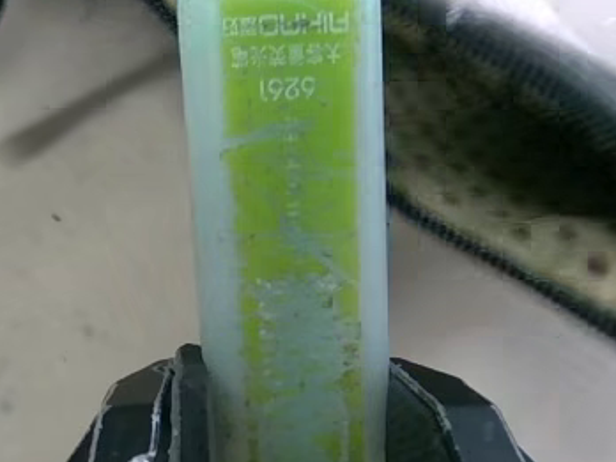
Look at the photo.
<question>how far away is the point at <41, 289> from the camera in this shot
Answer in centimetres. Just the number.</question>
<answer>14.9</answer>
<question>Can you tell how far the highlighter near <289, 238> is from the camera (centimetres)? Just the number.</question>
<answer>8.9</answer>
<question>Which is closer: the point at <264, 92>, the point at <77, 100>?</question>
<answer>point at <264, 92></answer>
